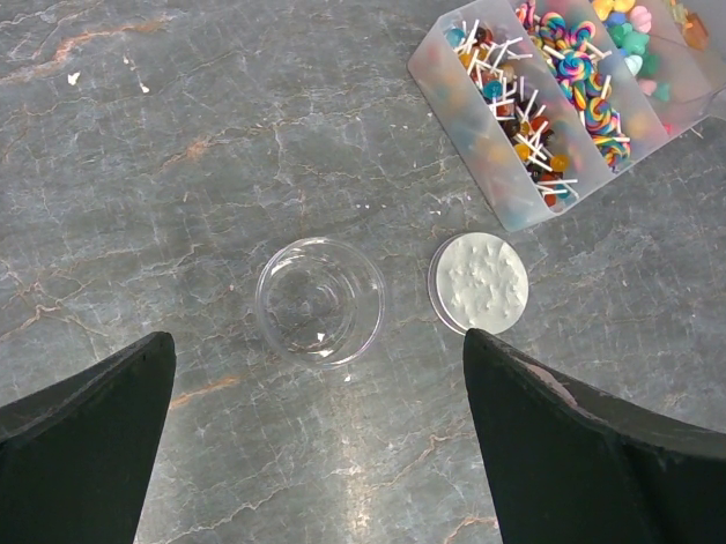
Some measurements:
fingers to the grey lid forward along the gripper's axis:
6.5 in
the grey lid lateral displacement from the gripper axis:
right 5.0 in
